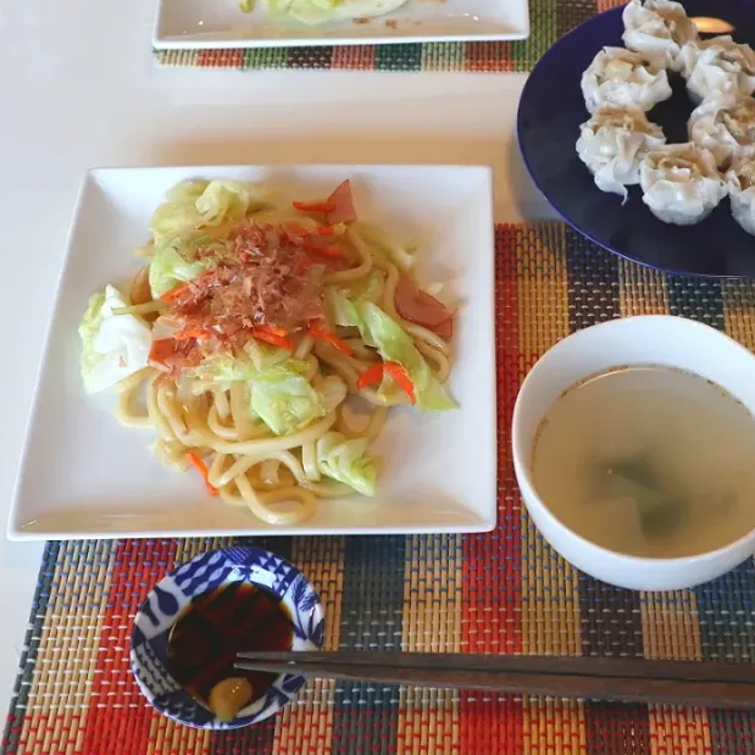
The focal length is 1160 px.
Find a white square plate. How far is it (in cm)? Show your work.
Position in the image: (407, 448)
Edges: (27, 433), (492, 320)
Size in pixels = sqrt((492 - 27)^2 + (433 - 320)^2) = 479 px
Physical size ≈ 20.9 cm
Distance from the camera = focal length * physical size / size in pixels = 1160 * 20.9 / 479 = 50.6 cm
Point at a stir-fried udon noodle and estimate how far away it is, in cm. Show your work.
Position in the image: (270, 345)
Edges: (90, 305), (442, 382)
Size in pixels = sqrt((442 - 90)^2 + (382 - 305)^2) = 360 px
Physical size ≈ 15.8 cm
Distance from the camera = focal length * physical size / size in pixels = 1160 * 15.8 / 360 = 50.9 cm
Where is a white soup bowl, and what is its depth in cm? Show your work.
Position in the image: (676, 355)
Edges: (612, 321), (715, 577)
Size in pixels = sqrt((715 - 612)^2 + (577 - 321)^2) = 276 px
Physical size ≈ 10.8 cm
Distance from the camera = focal length * physical size / size in pixels = 1160 * 10.8 / 276 = 45.4 cm
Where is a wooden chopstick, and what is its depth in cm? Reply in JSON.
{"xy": [547, 676], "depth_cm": 43.7}
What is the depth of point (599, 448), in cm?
46.4
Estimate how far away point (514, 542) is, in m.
0.493
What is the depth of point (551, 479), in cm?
45.5
